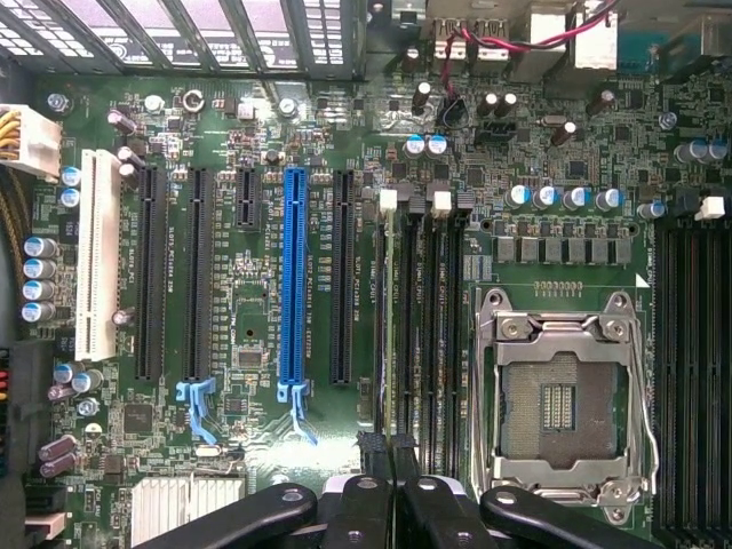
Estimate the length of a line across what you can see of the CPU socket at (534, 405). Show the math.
Real span ≈ 7.9 cm
Endpoints: (470, 404), (647, 409)
Span in pixels = √((647 - 470)² + (409 - 404)²) = 177 px
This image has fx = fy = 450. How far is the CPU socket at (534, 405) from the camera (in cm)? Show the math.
Distance from the camera = focal length · real span / span in pixels = 450 · 7.9 / 177 = 20.1 cm
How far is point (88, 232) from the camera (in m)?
0.183
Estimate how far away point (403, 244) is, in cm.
19.8
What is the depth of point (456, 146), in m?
0.202
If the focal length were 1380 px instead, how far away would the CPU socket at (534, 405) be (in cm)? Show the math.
Distance from the camera = focal length · real span / span in pixels = 1380 · 7.9 / 177 = 61.6 cm
